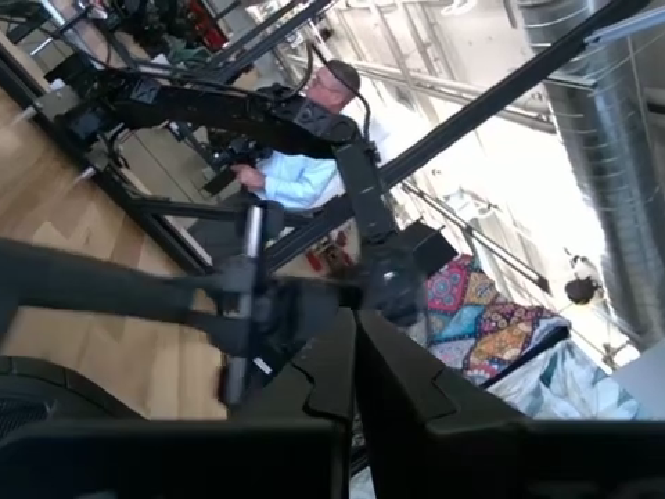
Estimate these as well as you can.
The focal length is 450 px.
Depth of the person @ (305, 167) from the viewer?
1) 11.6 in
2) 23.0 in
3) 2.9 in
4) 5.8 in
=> 2
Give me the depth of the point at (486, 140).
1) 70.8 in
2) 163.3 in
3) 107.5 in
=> 2
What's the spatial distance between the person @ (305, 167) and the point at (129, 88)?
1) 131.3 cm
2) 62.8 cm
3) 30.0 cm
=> 3
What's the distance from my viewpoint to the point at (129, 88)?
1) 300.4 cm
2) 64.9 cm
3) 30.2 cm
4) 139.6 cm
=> 2
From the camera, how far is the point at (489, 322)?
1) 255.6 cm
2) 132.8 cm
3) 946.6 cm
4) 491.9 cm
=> 1
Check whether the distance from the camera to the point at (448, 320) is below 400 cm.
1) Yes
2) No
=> 1
